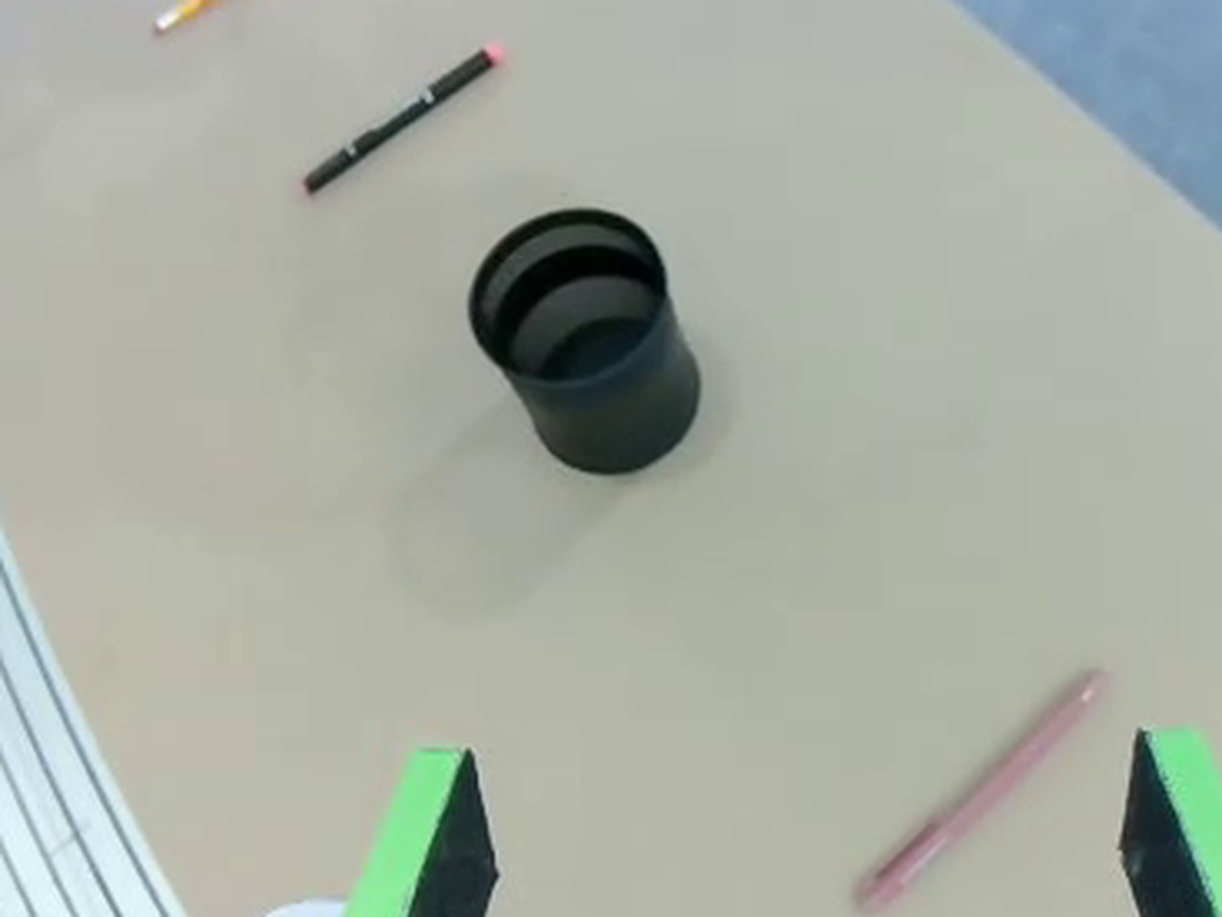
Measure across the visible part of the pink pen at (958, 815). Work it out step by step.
Real size: about 13.8 cm
Edges: (863, 905), (1103, 681)
Size in pixels = sqrt((1103 - 863)^2 + (905 - 681)^2) = 328 px
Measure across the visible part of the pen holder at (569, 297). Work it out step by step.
Real size: about 11.8 cm
Edges: (524, 228), (666, 449)
Size in pixels = sqrt((666 - 524)^2 + (449 - 228)^2) = 263 px
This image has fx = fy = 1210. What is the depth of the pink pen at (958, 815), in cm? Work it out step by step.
Distance from the camera = focal length * real size / size in pixels = 1210 * 13.8 / 328 = 50.9 cm
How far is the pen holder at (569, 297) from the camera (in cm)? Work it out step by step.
Distance from the camera = focal length * real size / size in pixels = 1210 * 11.8 / 263 = 54.3 cm
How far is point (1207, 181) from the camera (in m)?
1.667
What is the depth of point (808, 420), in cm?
55.6
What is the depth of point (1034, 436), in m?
0.545
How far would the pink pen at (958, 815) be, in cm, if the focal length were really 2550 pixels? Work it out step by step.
Distance from the camera = focal length * real size / size in pixels = 2550 * 13.8 / 328 = 107.3 cm
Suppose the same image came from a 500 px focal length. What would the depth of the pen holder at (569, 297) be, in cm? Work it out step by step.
Distance from the camera = focal length * real size / size in pixels = 500 * 11.8 / 263 = 22.4 cm
